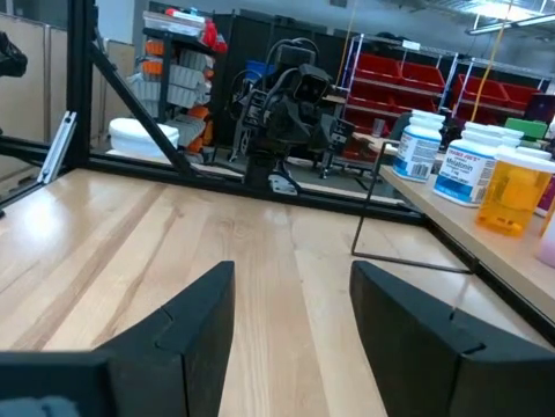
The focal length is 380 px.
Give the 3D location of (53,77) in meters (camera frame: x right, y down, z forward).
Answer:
(-1.731, -1.014, 2.785)

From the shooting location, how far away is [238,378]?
30.5 cm

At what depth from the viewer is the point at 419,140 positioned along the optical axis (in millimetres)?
463

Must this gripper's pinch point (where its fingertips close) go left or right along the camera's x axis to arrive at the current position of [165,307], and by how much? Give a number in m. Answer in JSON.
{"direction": "left", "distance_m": 0.027}

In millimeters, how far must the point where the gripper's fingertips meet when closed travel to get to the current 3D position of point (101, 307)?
306

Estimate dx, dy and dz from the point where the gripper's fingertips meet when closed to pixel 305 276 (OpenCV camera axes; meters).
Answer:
(0.032, 0.070, 0.386)

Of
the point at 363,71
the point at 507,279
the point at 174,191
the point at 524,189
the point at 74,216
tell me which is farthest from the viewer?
the point at 363,71

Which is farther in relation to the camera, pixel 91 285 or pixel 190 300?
pixel 91 285

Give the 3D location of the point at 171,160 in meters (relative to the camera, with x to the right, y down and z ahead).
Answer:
(-0.206, -0.093, 0.717)

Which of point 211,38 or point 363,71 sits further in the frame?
point 363,71

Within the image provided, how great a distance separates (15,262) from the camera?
0.387 meters

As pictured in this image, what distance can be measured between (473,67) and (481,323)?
201.34 inches

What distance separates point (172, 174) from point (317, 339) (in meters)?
0.475

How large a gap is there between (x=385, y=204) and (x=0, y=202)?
69.3 centimetres

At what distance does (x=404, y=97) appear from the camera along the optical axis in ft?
14.475

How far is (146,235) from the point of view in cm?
50.8

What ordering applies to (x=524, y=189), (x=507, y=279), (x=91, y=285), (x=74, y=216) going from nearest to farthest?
(x=507, y=279) < (x=524, y=189) < (x=91, y=285) < (x=74, y=216)

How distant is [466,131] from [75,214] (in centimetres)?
50.9

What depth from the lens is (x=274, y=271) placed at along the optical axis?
0.488 meters

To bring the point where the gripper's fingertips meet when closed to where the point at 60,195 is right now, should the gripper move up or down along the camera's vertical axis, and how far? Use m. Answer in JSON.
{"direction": "up", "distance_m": 0.040}

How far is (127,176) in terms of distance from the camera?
0.723 meters

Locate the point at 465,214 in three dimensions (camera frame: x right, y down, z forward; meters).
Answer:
(0.178, 0.006, 0.366)

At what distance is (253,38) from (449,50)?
2.251 meters

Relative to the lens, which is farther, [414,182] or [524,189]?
[414,182]

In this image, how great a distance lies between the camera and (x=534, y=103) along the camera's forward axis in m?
4.083

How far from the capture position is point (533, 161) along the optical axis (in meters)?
0.319

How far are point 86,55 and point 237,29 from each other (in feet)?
12.596
